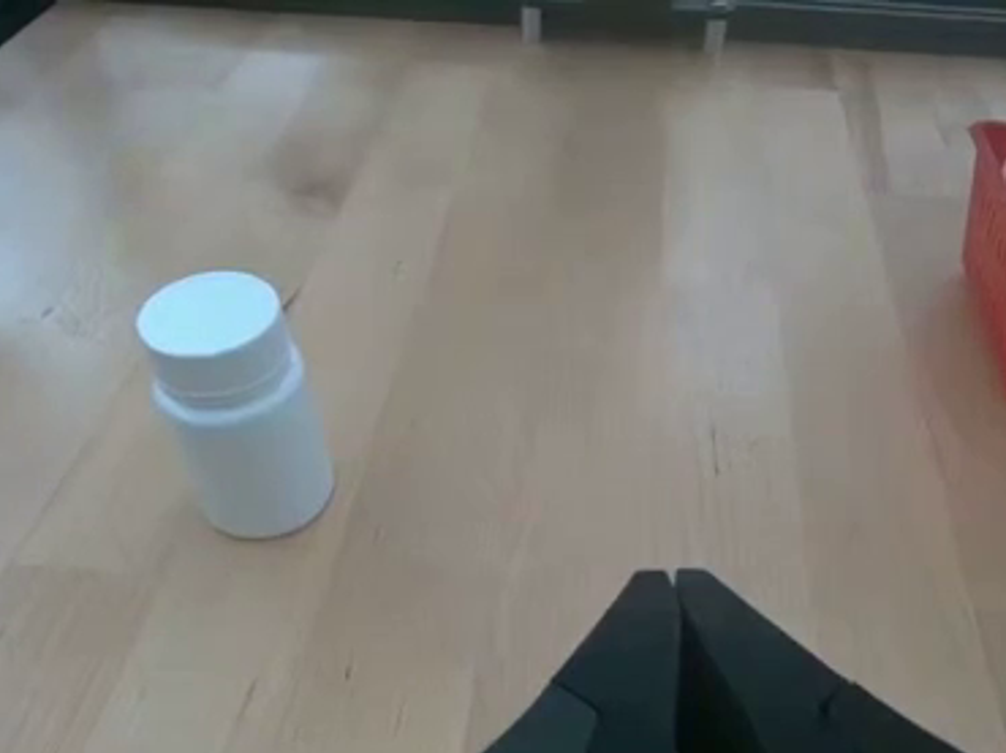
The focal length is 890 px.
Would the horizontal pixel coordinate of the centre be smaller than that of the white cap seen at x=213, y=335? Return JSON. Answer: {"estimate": "no"}
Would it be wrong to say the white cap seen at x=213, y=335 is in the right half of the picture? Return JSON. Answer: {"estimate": "yes"}
